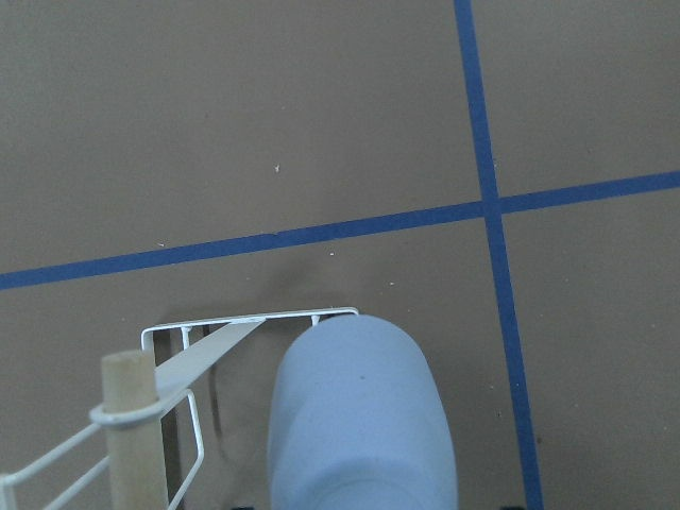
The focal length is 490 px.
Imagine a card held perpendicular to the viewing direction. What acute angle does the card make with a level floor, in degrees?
3 degrees
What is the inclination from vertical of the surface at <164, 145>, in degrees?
90 degrees
